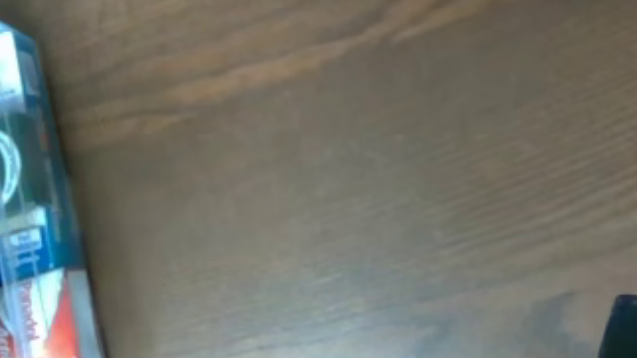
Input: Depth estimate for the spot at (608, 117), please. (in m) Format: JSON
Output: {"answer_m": 0.396}
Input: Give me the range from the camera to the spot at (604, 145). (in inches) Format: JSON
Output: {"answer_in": 15.6}
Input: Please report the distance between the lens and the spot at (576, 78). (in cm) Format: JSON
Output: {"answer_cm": 40.0}
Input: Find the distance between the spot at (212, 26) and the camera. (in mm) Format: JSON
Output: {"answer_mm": 442}
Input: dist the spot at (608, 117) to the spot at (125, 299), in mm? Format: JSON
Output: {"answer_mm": 333}
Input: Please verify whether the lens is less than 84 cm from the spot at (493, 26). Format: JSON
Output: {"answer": true}
